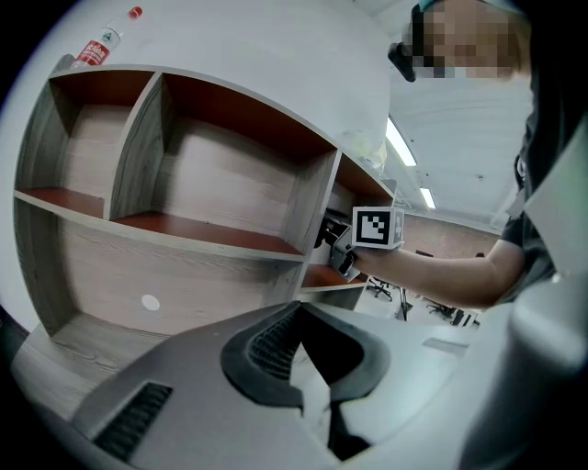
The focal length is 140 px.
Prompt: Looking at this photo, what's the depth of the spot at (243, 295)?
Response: 34.1 centimeters

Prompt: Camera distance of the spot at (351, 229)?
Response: 23.0 centimeters

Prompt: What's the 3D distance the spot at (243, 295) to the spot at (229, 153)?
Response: 34.5 centimeters

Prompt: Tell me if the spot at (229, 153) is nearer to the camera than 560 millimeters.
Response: yes

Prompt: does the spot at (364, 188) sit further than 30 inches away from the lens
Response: no

